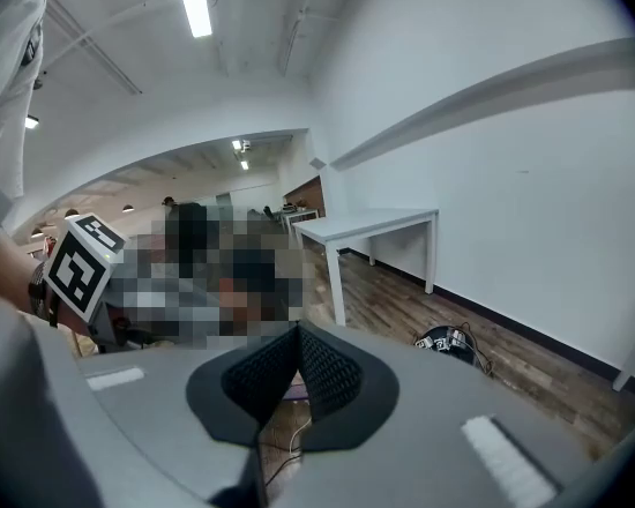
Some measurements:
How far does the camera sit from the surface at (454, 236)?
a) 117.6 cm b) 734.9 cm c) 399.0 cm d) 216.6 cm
a) 117.6 cm
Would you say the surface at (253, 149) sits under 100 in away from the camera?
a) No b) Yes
a) No
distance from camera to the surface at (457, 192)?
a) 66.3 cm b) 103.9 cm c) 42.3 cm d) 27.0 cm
b) 103.9 cm
